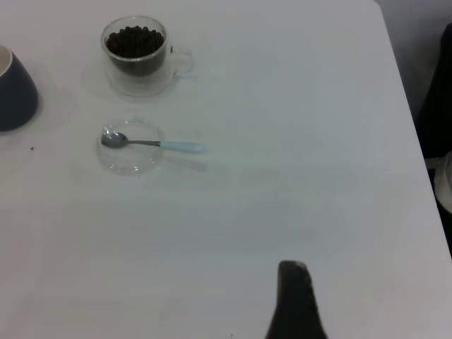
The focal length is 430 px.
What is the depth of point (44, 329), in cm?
44.5
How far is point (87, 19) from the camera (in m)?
0.697
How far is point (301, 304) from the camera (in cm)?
9.9
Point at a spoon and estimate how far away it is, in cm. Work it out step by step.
Position in the image: (114, 139)
Edge pixels: (101, 137), (201, 152)
Apparent size = sqrt((201 - 101)^2 + (152 - 137)^2) = 101 px
Actual size ≈ 13.2 cm
Distance = focal length * actual size / apparent size = 430 * 13.2 / 101 = 56.2 cm
